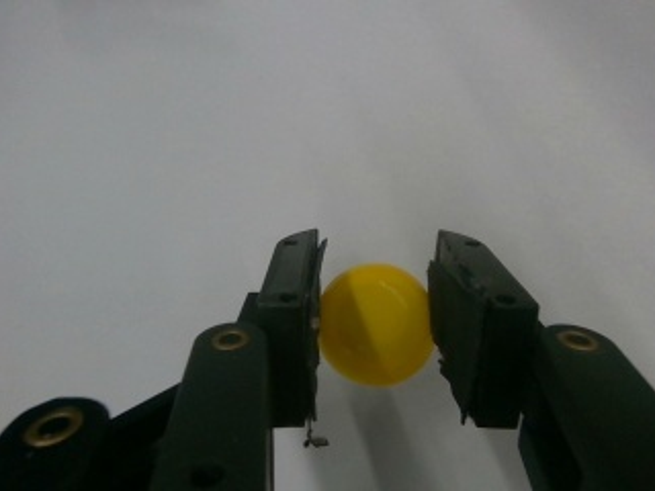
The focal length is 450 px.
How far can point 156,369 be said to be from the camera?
0.14 metres

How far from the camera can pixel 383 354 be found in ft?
0.28

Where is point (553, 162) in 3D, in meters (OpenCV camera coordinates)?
(0.086, -0.031, 0.167)

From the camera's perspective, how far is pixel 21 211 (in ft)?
0.54

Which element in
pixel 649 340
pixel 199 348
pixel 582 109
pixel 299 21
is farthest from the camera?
pixel 299 21

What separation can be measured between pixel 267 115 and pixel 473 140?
83 mm

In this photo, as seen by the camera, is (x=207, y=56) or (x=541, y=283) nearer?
(x=541, y=283)

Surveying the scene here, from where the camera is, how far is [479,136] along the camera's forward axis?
0.17 m

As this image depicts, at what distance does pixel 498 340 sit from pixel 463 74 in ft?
0.49

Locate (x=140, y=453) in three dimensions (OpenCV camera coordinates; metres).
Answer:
(-0.027, 0.030, 0.064)

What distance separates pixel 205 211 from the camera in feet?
0.53

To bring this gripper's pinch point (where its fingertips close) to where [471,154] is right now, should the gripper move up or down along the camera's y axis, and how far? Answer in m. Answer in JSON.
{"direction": "up", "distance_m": 0.043}

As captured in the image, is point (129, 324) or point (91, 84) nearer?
point (129, 324)

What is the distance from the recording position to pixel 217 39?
0.656 feet

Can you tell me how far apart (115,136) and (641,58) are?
0.22 m

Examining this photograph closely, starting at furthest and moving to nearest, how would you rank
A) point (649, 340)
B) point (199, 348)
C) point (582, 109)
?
point (582, 109) → point (649, 340) → point (199, 348)

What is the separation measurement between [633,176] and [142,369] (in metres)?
0.18

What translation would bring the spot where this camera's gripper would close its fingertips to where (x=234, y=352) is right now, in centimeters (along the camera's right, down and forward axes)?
(-2.4, 0.8, -4.5)

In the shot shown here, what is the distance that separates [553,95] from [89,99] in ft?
0.64

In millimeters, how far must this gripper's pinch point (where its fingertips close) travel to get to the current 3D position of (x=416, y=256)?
45

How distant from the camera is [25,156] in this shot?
6.90 inches

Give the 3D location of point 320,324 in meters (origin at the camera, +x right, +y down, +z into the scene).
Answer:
(-0.001, 0.016, 0.089)

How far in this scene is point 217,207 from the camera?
0.532 feet

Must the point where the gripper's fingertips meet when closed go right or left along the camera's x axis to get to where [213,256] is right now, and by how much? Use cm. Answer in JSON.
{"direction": "left", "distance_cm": 4.9}

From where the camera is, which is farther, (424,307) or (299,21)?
(299,21)

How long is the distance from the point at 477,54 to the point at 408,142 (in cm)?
5.9

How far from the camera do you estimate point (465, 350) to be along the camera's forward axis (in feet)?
0.25
